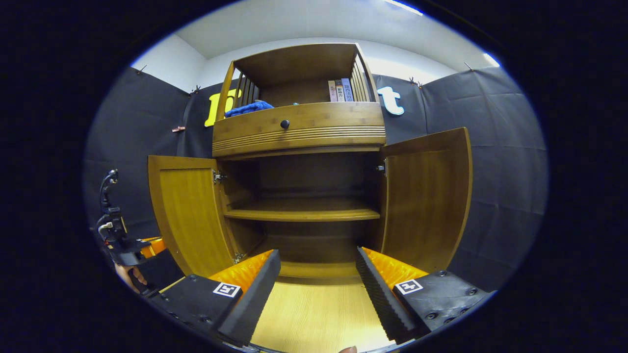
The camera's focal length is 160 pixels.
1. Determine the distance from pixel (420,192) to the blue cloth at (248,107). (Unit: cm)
Approximately 58.1 cm.
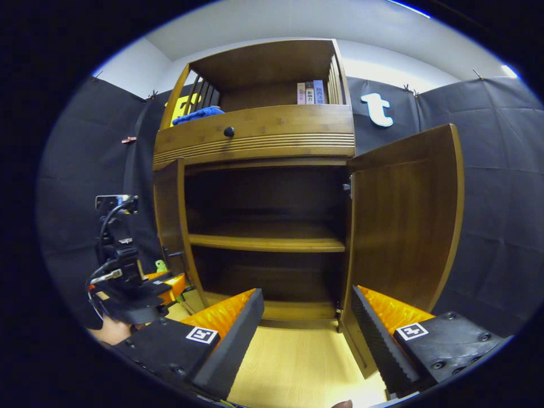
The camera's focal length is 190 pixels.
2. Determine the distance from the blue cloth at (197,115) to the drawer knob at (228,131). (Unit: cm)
Approximately 18.7 cm.
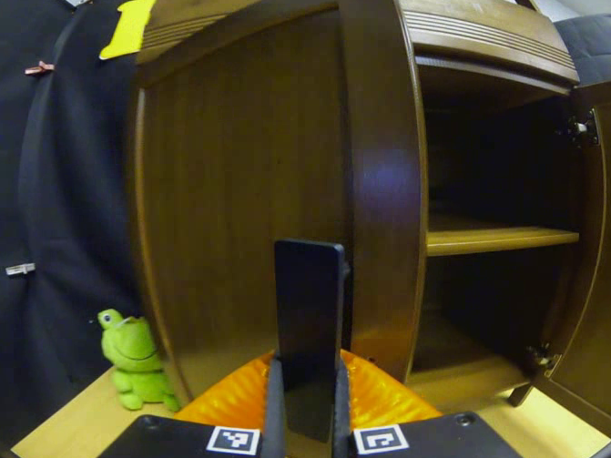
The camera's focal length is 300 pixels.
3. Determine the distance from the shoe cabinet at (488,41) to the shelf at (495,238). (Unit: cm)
Approximately 26.6 cm.
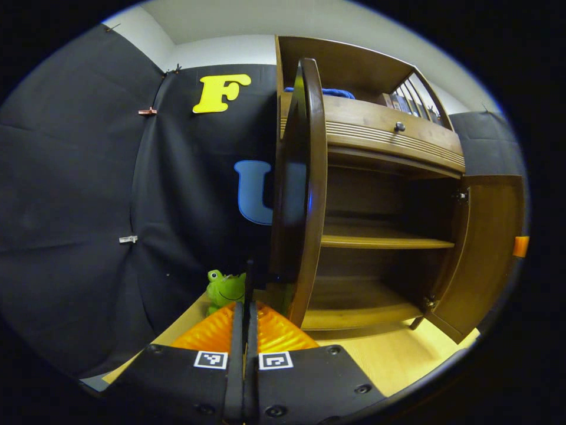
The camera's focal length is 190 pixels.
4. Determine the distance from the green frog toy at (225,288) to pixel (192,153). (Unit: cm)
Approximately 68.4 cm.
